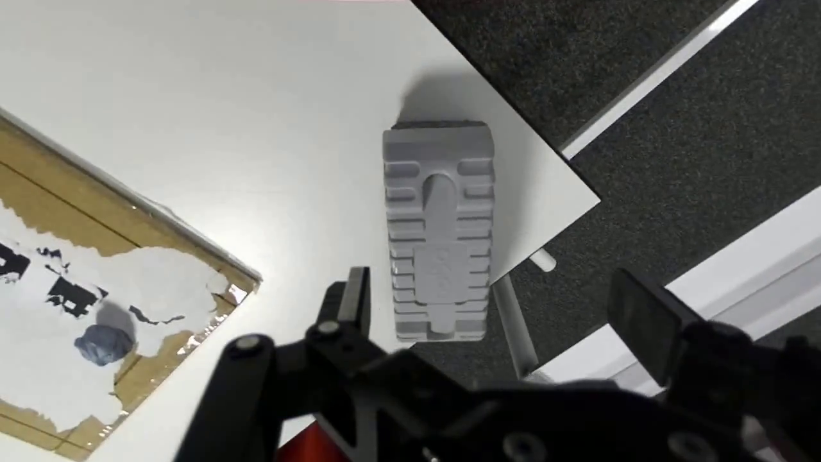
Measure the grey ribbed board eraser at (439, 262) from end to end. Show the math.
Physical size ≈ 11.5 cm
Edges: (437, 123), (441, 340)
Size in the image = √((441 - 437)² + (340 - 123)²) = 217 px
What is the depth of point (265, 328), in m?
0.32
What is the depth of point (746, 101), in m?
0.95
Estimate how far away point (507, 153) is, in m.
0.26
